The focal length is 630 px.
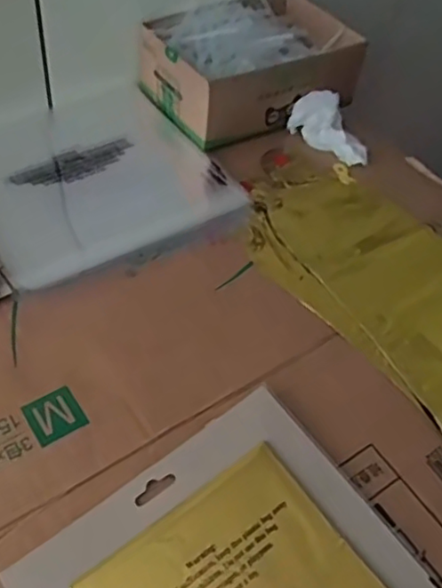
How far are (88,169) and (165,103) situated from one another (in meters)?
0.11

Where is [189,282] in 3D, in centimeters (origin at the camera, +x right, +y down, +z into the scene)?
(-2.4, -0.9, 48.4)

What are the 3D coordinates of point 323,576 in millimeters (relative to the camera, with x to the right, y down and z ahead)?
(56, 155, 354)

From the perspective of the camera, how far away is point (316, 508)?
14.90 inches

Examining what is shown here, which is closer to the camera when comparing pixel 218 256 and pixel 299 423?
pixel 299 423

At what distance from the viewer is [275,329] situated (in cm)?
46.5

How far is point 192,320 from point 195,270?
4.9cm

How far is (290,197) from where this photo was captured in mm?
555

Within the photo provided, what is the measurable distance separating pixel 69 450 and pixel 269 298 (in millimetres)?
188

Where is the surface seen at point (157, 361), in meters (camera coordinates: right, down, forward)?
(-0.044, 0.046, 0.432)

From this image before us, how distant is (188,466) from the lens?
0.39 meters

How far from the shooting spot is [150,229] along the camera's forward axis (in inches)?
28.30

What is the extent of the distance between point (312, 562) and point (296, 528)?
0.02 m

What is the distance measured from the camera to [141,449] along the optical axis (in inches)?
15.50

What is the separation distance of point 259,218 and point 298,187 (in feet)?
0.18

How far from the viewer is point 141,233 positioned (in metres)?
0.72

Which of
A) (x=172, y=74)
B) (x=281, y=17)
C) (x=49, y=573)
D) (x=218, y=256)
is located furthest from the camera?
(x=281, y=17)

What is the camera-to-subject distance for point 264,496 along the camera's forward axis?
37.5 cm

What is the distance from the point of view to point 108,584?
33.6 centimetres

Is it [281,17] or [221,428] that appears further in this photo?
[281,17]

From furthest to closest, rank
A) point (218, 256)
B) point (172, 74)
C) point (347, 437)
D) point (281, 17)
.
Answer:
point (281, 17), point (172, 74), point (218, 256), point (347, 437)

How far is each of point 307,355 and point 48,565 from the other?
21.7 cm
